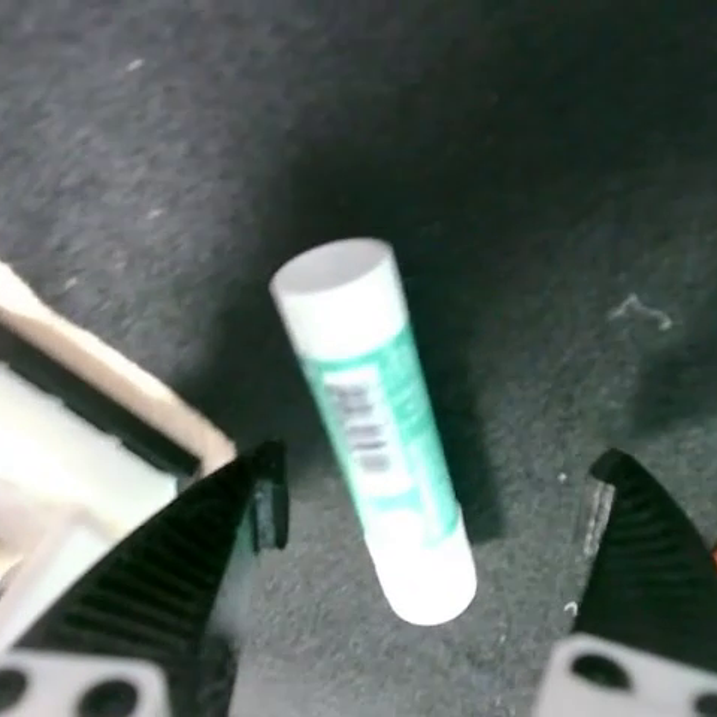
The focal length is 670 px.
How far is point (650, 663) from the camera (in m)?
0.077
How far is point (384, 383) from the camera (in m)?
0.115
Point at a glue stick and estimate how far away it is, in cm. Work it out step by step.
Location: (377, 418)
Endpoints: (335, 452), (434, 415)
Span in the image = √((434 - 335)² + (452 - 415)²) = 106 px
Real span ≈ 2.0 cm
Distance from the camera = focal length × real span / span in the image = 670 × 2.0 / 106 = 12.6 cm
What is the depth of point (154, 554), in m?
0.100
